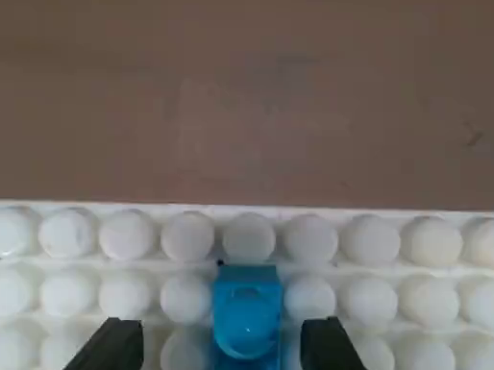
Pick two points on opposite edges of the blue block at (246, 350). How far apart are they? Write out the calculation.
Actual span ≈ 3.0 cm
Edges: (212, 350), (279, 351)
Span in the image = √((279 - 212)² + (351 - 350)²) = 67 px
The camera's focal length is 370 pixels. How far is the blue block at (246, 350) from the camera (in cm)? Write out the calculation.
Depth = focal length × actual span / span in the image = 370 × 3.0 / 67 = 16.6 cm
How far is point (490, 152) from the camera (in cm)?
22.1
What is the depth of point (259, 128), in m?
0.222
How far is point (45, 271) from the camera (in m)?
0.198
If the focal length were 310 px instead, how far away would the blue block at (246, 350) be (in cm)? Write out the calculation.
Depth = focal length × actual span / span in the image = 310 × 3.0 / 67 = 13.9 cm
